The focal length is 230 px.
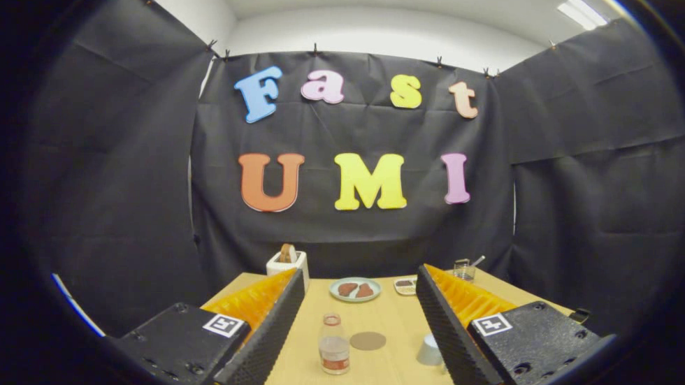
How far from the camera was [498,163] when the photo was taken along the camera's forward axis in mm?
1113

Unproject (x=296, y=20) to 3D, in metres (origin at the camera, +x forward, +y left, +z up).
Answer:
(1.170, 0.374, 1.411)

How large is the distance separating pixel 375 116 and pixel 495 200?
0.87 meters

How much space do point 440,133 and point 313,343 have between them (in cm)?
118.6

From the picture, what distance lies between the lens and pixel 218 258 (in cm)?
97.3

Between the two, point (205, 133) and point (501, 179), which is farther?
point (501, 179)

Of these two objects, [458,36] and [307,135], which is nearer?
[307,135]

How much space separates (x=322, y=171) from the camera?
41.32 inches

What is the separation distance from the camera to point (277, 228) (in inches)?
39.55

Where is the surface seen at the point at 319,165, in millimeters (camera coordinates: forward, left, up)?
(1051, 106, 144)

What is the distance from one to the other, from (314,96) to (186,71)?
2.452 feet

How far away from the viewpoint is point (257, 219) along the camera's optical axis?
3.291 ft

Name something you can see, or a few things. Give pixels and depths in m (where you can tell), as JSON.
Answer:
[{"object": "pale cup", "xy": [430, 350]}, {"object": "round brown coaster", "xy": [368, 341], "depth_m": 0.456}, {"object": "white toaster", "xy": [288, 261], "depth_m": 0.792}, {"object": "wooden table", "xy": [386, 370]}, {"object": "glass container", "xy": [462, 269]}, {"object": "small juice bottle", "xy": [334, 345], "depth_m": 0.346}]

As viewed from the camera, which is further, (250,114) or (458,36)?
(458,36)

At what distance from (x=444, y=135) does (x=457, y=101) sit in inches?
11.76

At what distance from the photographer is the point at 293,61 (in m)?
1.08

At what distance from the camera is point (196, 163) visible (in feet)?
3.17

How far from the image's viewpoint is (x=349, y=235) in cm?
102.2
